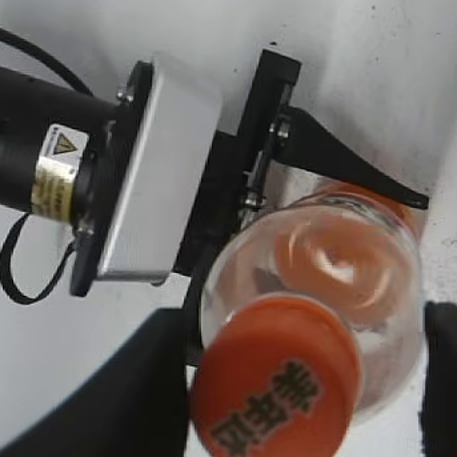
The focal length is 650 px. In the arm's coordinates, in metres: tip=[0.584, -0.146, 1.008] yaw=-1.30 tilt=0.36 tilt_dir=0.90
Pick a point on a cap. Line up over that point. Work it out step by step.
Cap: at (276, 389)
Going straight down, the gripper lands at: (307, 358)
Gap right in the picture ≈ -0.004 m
Gap up in the picture ≈ -0.004 m
Picture right, in the arm's axes = (cos(yaw), sin(yaw)) = (cos(-1.30), sin(-1.30)) = (0.267, -0.964)
Picture up, in the arm's axes = (-sin(yaw), cos(yaw)) = (0.964, 0.267)
Move = gap right × picture right + gap up × picture up = -0.004 × (0.267, -0.964) + (-0.004) × (0.964, 0.267) = (-0.005, 0.003) m
Target = tip + move = (0.584, -0.146) + (-0.005, 0.003) = (0.579, -0.143) m
Length of the move = √((-0.005)² + 0.003²) = 0.006 m
Already lined up (within 0.02 m)? 0.006 < 0.02, so yes
